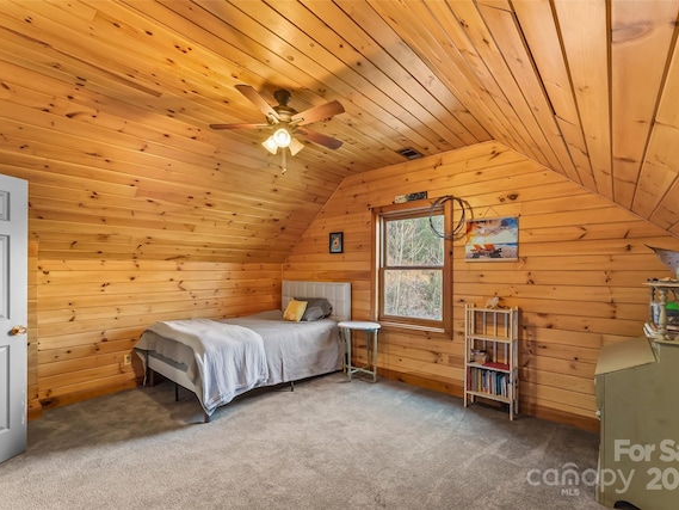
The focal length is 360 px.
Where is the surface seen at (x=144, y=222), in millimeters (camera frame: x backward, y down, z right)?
(-3916, -341, -2058)

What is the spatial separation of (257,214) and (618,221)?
3.79 meters

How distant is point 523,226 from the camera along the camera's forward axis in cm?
332

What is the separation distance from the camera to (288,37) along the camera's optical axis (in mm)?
1983

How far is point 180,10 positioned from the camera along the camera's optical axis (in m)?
1.82

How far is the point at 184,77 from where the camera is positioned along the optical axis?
7.86 ft

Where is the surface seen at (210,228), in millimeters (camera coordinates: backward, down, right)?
(-4438, -317, -1555)

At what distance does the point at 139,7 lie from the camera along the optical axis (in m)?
1.82

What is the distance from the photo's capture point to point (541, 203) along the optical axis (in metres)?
3.21

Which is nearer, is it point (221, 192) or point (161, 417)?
point (161, 417)

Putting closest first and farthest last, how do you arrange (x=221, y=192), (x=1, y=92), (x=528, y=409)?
1. (x=1, y=92)
2. (x=528, y=409)
3. (x=221, y=192)

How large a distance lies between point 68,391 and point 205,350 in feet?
5.60

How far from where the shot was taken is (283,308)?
538 cm

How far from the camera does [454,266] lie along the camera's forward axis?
3786 millimetres

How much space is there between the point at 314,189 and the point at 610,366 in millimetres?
3592

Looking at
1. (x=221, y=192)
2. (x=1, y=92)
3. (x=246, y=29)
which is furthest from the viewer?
(x=221, y=192)

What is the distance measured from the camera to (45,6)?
184cm

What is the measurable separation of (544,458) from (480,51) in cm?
269

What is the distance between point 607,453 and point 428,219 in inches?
105

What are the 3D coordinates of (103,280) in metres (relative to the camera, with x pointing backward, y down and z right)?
(-4.04, 0.28, -2.57)

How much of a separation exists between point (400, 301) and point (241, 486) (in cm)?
265

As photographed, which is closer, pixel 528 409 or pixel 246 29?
pixel 246 29

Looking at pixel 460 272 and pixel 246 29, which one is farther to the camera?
pixel 460 272
